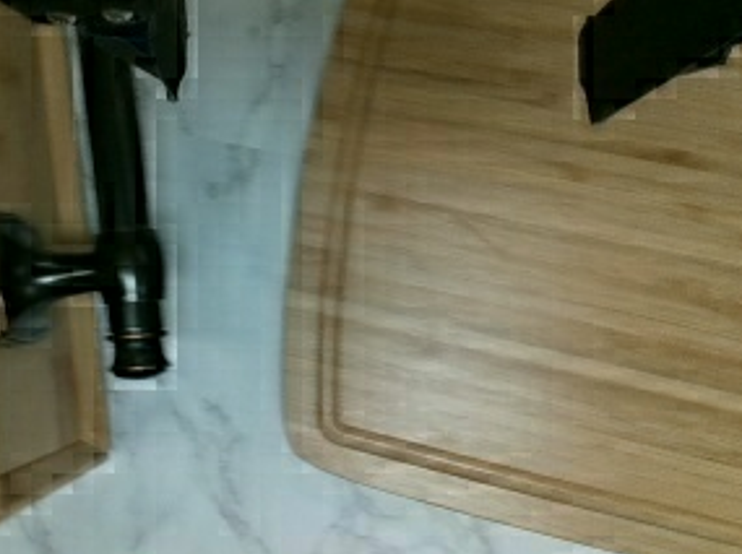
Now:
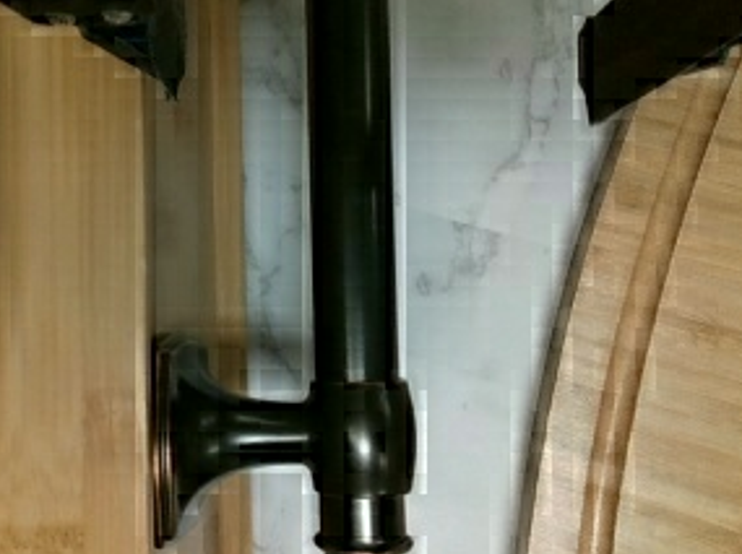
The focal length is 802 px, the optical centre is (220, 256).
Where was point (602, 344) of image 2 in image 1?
[321, 217]
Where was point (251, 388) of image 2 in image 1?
hidden
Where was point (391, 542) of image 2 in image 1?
[152, 330]
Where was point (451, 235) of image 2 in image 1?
[227, 153]
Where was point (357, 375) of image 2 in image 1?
[121, 228]
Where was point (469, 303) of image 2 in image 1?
[240, 200]
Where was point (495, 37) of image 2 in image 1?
[245, 11]
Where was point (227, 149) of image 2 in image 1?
[60, 103]
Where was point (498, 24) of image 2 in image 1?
[246, 2]
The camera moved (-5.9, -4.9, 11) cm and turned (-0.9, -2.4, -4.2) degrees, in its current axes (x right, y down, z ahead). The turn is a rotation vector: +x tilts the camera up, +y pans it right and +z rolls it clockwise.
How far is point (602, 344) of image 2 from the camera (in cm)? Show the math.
Match in image 1: (321, 217)
Lens distortion: small
Corrected for the turn = (321, 217) rotated by (0.9, 2.4, 4.2) degrees = (358, 213)
Shift in x = 358 − 602 = -244 px
Pixels from centre = 358 − 220 = 138 px
Depth = (focal length × move right − pixels from centre × move ahead) / shift = (802 × (-5.9) − 138 × 11) / (-244) = (-4731.8 − 1518) / (-244) = -6249.8 / (-244) = 25.6 cm
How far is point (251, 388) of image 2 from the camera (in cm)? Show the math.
Match in image 1: hidden, so can't triangulate
Estimated depth ≈ 29.5 cm
